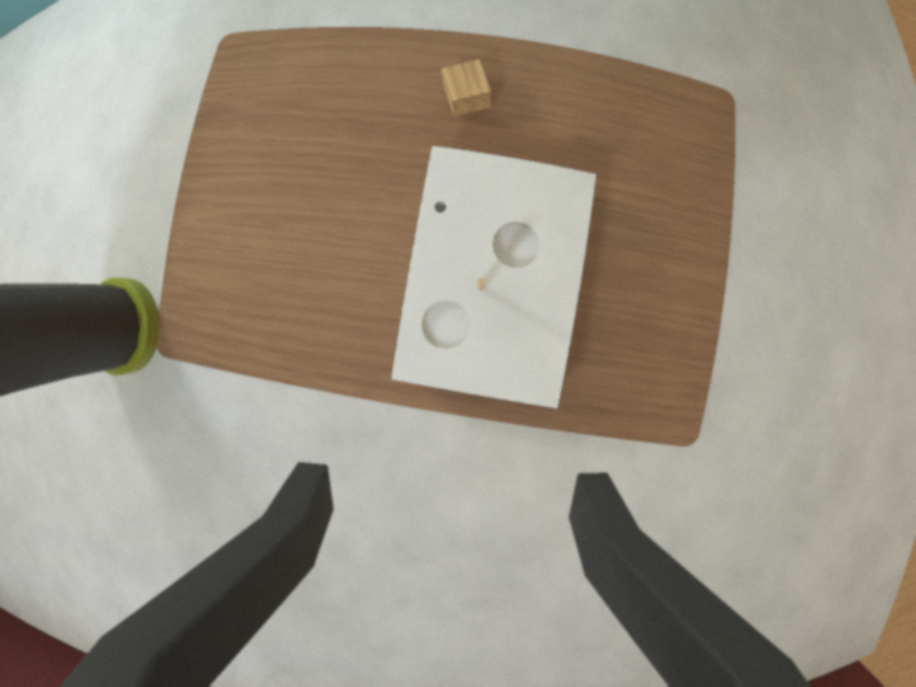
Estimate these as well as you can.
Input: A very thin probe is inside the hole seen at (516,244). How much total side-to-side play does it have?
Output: 31 millimetres
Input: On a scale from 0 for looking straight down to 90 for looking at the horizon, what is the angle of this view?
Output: 5 degrees
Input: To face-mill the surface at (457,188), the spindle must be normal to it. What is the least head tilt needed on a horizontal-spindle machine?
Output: 90 degrees
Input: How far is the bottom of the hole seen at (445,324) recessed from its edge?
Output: 6 millimetres
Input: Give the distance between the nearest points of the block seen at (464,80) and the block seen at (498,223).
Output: 43 millimetres
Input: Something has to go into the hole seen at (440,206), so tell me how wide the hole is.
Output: 8 millimetres
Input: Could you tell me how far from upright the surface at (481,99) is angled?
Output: 1 degree
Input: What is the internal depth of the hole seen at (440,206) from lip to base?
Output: 10 millimetres
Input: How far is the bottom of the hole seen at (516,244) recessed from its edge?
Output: 10 millimetres
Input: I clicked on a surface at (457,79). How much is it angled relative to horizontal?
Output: 0 degrees
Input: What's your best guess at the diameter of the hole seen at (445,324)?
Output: 32 millimetres
